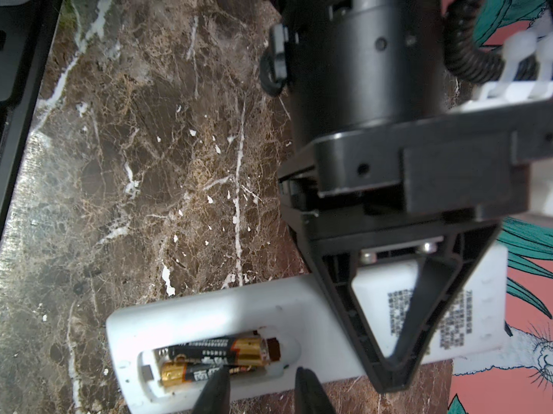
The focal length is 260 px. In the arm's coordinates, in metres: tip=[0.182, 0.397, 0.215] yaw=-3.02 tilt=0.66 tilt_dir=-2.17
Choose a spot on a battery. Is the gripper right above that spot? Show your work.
Battery: pixel (178, 371)
Going straight down, the gripper lands at: (239, 365)
Gap right in the picture ~ -0.023 m
Gap up in the picture ~ -0.004 m
Picture right, in the arm's axes = (cos(yaw), sin(yaw)) = (cos(-3.02), sin(-3.02)) = (-0.993, -0.121)
Picture up, in the arm's axes = (-sin(yaw), cos(yaw)) = (0.121, -0.993)
Move = gap right * picture right + gap up * picture up = -0.023 * (-0.993, -0.121) + (-0.004) * (0.121, -0.993) = (0.022, 0.007) m
New position = tip + move = (0.182, 0.397) + (0.022, 0.007) = (0.204, 0.404) m
Length of the move = sqrt(0.022**2 + 0.007**2) = 0.023 m
Lined up (within 0.02 m)? 0.023 >= 0.02, so no
